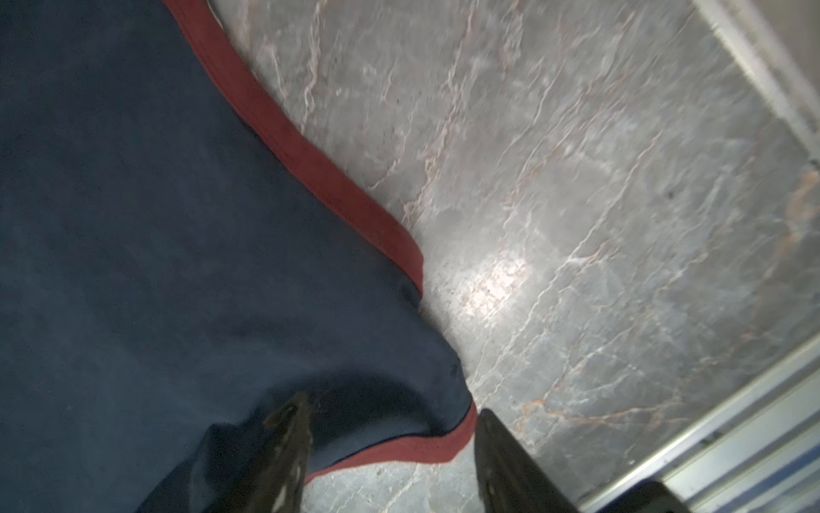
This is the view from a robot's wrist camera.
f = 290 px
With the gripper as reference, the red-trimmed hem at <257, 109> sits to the left.
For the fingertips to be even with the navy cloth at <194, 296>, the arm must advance 7.1cm.
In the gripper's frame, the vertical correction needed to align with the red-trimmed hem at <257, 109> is 8.4cm up.
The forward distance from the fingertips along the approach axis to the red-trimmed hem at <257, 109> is 9.9cm.
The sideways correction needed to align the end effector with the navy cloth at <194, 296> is 10.6cm to the left.
